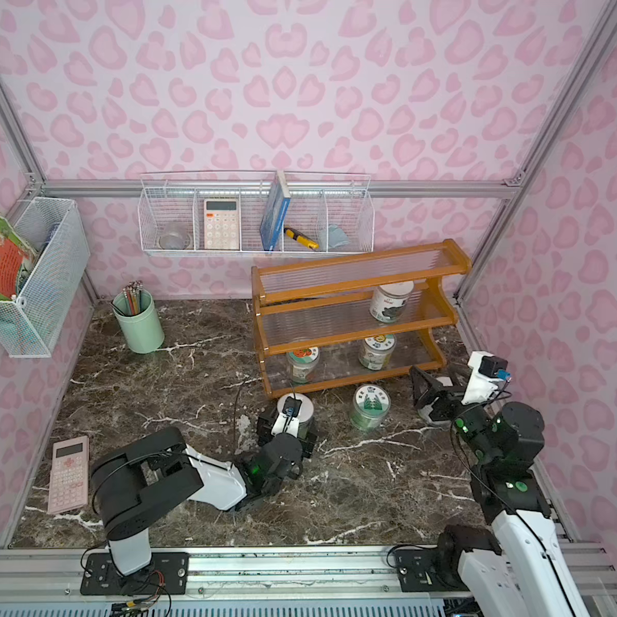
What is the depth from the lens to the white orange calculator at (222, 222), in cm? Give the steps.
Physical span ≈ 12.5 cm
Edge pixels: (222, 197), (222, 248)
Apparent span = 248 - 197 = 51 px
Focal length ≈ 380 px
Depth = focal length * physical span / apparent span = 380 * 12.5 / 51 = 93.1 cm
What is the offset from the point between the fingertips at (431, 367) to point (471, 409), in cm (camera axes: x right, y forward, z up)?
2.4, -9.9, -6.1
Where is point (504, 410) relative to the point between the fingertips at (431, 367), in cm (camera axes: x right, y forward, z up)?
2.7, -18.3, -4.4
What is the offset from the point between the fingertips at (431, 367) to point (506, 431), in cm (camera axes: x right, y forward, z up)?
2.2, -19.4, -7.2
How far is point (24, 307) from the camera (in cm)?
71.0
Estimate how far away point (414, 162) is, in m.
0.948
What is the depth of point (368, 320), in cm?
97.6
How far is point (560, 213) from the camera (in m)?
0.869
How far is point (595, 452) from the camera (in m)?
0.796
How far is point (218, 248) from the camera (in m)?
0.968
